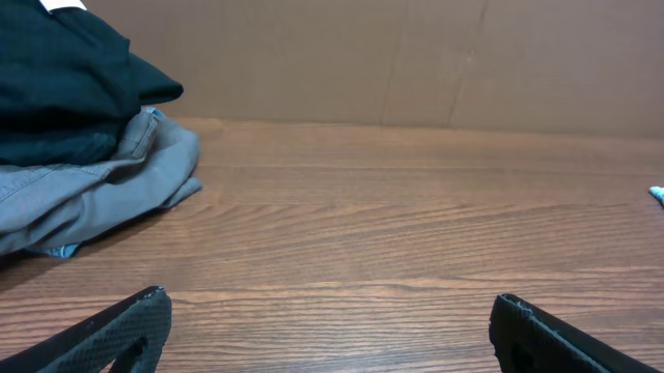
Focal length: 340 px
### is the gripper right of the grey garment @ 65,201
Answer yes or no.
Yes.

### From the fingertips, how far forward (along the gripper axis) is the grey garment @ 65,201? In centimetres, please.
17.0

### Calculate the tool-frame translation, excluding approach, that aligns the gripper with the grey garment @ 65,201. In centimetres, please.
left by 22.0, down by 5.9

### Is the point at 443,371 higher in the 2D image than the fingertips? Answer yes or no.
No.

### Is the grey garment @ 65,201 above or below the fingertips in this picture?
Above.

